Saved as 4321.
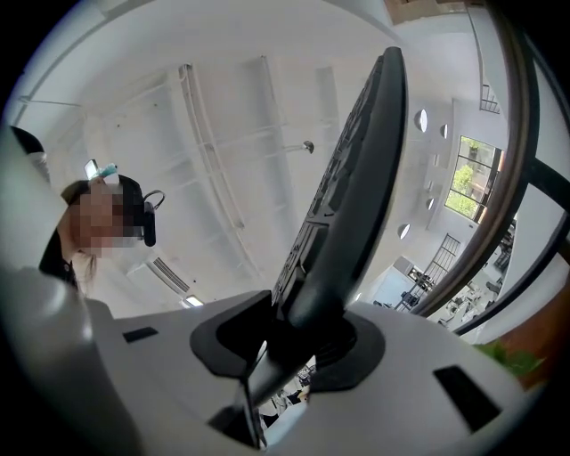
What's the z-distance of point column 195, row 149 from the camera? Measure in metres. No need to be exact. From the viewpoint of this photo, point column 195, row 149 is 1.6 m away.
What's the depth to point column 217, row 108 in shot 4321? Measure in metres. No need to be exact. The estimated depth of point column 217, row 108 in shot 4321 from the camera is 1.5 m.
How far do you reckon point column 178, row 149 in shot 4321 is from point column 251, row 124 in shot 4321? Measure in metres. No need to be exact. Taking depth into account, point column 178, row 149 in shot 4321 and point column 251, row 124 in shot 4321 are 1.2 m apart.
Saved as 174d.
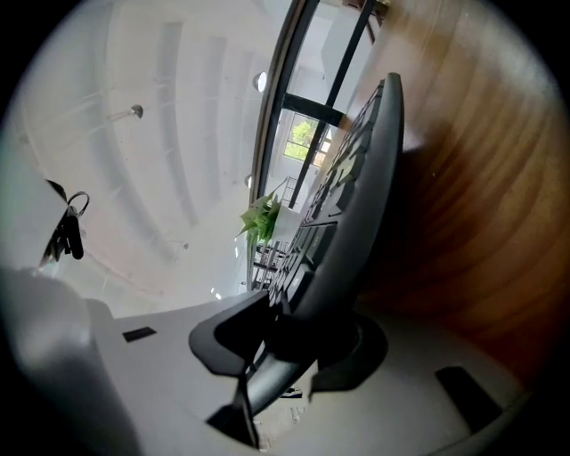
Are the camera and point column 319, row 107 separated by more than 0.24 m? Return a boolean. True
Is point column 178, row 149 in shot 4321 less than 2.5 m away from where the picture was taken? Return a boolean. True
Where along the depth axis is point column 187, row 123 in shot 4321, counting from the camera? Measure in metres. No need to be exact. Looking through the camera, point column 187, row 123 in shot 4321 is about 1.4 m away.
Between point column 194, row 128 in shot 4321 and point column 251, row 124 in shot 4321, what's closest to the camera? Of point column 251, row 124 in shot 4321 and point column 194, row 128 in shot 4321, the one nearer the lens is point column 194, row 128 in shot 4321.
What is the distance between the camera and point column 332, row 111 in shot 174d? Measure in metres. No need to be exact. Point column 332, row 111 in shot 174d is at a depth of 0.4 m.
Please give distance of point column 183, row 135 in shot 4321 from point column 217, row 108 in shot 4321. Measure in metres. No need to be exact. Taking depth into account, point column 183, row 135 in shot 4321 and point column 217, row 108 in shot 4321 are 0.6 m apart.
